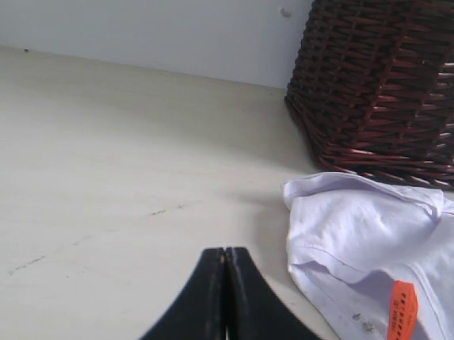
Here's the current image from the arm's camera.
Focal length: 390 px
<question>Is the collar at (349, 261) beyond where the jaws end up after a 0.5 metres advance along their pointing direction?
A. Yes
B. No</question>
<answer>B.</answer>
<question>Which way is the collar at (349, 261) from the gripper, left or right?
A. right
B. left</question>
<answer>A.</answer>
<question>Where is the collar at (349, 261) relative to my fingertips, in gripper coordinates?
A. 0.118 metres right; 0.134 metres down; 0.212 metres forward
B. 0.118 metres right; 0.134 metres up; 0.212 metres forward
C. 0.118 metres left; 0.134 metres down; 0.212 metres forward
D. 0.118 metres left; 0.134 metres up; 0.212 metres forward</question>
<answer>A.</answer>
